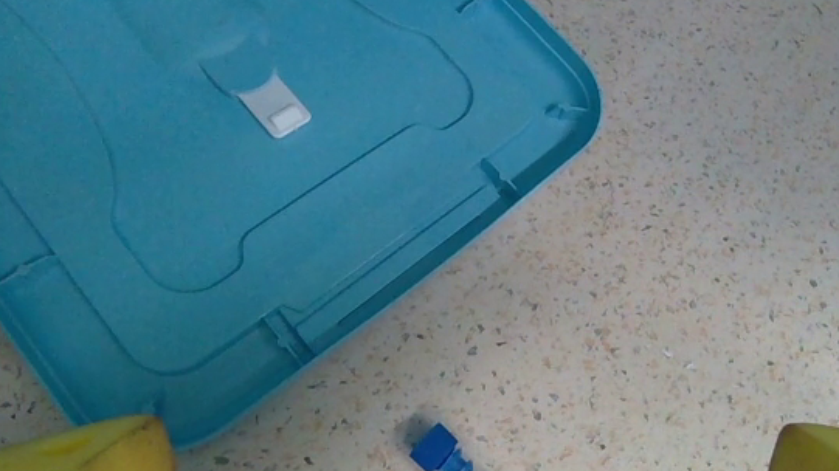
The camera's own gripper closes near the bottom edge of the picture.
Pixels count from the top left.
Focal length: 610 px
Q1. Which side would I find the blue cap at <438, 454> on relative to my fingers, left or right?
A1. left

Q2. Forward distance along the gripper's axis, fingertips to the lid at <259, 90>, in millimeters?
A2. 186 millimeters

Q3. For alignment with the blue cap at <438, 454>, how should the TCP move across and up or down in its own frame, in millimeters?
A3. left: 11 millimeters / down: 90 millimeters

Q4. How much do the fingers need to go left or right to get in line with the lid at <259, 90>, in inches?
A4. left: 3.5 inches

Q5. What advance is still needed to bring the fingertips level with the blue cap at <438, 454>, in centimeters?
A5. 8.3 centimeters

